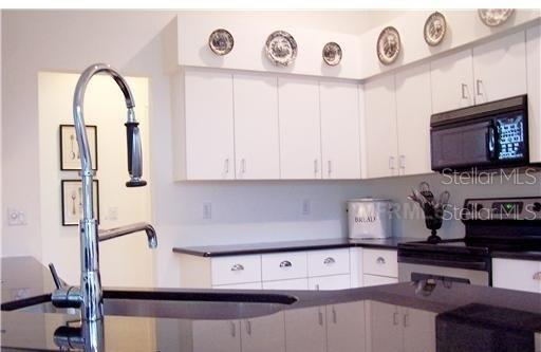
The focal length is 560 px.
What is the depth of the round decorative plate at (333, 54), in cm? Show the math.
Edge pixels: (332, 41), (332, 66)
Physical span ≈ 17.9 cm
Span in the image = 66 - 41 = 25 px
Distance from the camera = focal length * physical span / span in the image = 560 * 17.9 / 25 = 401.0 cm
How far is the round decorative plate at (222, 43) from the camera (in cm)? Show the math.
Edge pixels: (221, 28), (221, 56)
Physical span ≈ 18.2 cm
Span in the image = 56 - 28 = 28 px
Distance from the camera = focal length * physical span / span in the image = 560 * 18.2 / 28 = 364.0 cm
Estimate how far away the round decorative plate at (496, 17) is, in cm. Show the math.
Edge pixels: (477, 11), (514, 11)
Physical span ≈ 20.3 cm
Span in the image = 514 - 477 = 37 px
Distance from the camera = focal length * physical span / span in the image = 560 * 20.3 / 37 = 307.2 cm
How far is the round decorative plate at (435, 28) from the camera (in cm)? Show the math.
Edge pixels: (436, 11), (434, 46)
Physical span ≈ 22.2 cm
Span in the image = sqrt((436 - 434)^2 + (46 - 11)^2) = 35 px
Distance from the camera = focal length * physical span / span in the image = 560 * 22.2 / 35 = 355.2 cm
